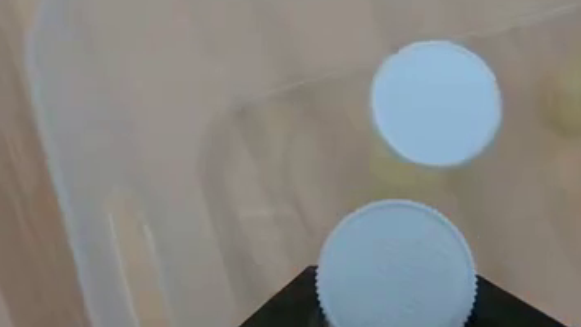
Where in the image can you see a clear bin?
(102,225)

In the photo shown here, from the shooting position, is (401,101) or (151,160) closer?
(401,101)

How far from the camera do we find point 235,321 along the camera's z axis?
16.8 cm

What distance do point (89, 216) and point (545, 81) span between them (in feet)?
0.514

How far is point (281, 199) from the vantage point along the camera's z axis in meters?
0.174

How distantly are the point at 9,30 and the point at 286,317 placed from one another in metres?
0.163

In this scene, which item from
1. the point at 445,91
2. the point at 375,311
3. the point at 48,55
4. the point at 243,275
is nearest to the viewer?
the point at 375,311

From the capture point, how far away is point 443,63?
0.109 meters

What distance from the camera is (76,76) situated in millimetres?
189

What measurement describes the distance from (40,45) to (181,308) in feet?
0.332

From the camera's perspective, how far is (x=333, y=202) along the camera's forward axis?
17.2 cm

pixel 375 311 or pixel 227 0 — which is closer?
pixel 375 311

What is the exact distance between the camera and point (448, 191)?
0.555 feet

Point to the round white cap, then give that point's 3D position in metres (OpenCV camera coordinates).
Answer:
(394,278), at (0.016, 0.018, 0.082)

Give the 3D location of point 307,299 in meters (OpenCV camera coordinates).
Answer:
(0.003, 0.022, 0.086)

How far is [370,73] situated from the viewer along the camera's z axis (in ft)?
0.589

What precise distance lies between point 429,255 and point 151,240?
11.4cm

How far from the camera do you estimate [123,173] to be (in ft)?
0.593

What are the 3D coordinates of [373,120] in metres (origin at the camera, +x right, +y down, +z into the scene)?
(0.017, -0.009, 0.109)
